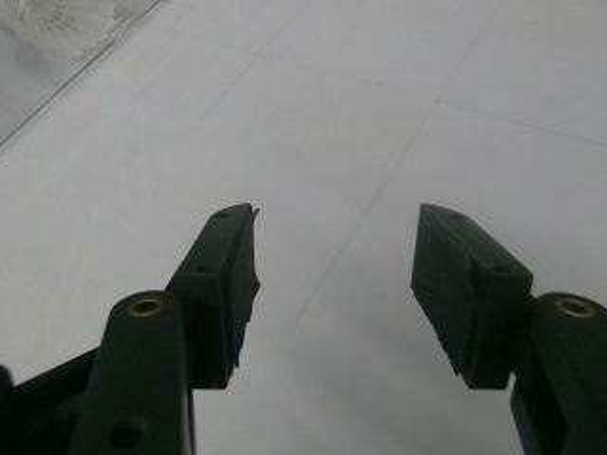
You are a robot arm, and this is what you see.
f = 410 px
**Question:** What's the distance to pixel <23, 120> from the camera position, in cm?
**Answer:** About 28.7cm from the camera.

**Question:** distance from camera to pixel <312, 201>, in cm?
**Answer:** It's roughly 19.9cm from the lens.

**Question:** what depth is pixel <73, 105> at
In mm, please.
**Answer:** Depth: 285mm.

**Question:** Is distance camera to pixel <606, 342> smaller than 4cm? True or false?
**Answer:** false

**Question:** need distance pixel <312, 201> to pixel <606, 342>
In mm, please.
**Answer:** Approximately 147mm.

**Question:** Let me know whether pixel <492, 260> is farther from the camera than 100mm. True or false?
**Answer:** false

